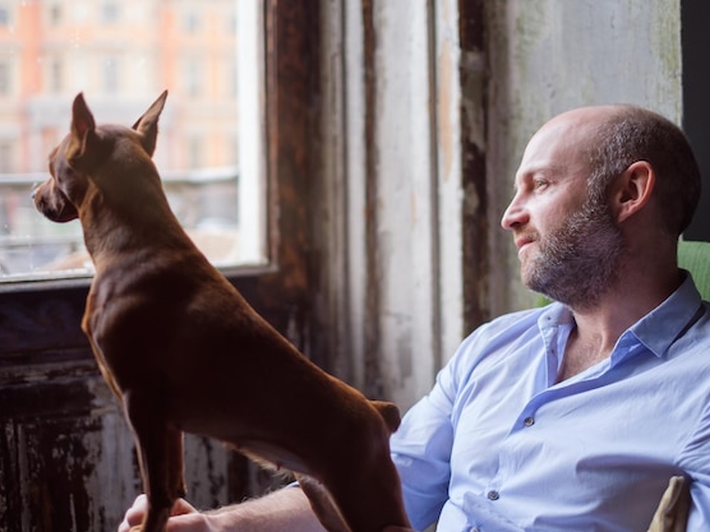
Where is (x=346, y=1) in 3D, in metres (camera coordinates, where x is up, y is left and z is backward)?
(0.65, 0.02, -2.02)

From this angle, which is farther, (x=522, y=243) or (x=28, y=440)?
(x=28, y=440)

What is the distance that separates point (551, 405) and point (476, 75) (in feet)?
2.85

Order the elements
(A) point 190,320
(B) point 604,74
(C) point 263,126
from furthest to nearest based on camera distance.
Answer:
1. (C) point 263,126
2. (B) point 604,74
3. (A) point 190,320

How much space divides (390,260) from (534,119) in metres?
0.50

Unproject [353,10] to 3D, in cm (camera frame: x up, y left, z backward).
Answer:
(62, 0, -201)

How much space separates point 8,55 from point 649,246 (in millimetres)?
1373

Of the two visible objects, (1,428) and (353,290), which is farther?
(353,290)

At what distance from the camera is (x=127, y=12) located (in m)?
1.94

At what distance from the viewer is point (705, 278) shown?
131 cm

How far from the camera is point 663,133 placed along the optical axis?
1228 mm

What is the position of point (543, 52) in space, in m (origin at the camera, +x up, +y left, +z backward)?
(0.44, -0.39, -1.71)

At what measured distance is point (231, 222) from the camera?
2.15m

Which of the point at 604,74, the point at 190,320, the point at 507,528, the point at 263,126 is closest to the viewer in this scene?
the point at 190,320

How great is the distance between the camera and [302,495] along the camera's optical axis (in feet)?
3.76

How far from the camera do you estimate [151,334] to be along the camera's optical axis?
2.43 feet

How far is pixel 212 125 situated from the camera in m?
2.07

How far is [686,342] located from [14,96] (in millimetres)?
1435

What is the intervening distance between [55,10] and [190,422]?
139 centimetres

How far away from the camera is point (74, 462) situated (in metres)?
1.80

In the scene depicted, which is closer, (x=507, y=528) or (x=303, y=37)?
(x=507, y=528)

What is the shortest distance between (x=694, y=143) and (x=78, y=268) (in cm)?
129

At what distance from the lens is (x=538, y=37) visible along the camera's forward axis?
172 centimetres
